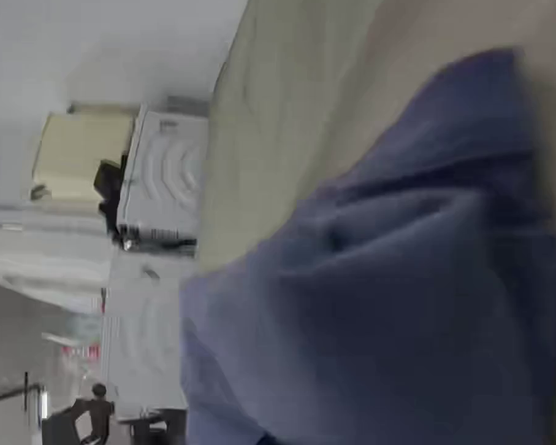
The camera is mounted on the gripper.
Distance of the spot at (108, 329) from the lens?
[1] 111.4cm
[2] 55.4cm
1
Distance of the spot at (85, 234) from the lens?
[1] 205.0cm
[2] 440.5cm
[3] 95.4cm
1
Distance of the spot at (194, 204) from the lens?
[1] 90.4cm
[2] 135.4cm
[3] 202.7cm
2
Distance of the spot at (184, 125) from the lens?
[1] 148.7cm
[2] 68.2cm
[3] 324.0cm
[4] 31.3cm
1
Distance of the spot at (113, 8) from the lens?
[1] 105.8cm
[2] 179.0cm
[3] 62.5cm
1
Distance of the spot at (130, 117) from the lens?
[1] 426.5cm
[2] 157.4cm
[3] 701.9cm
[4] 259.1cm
2
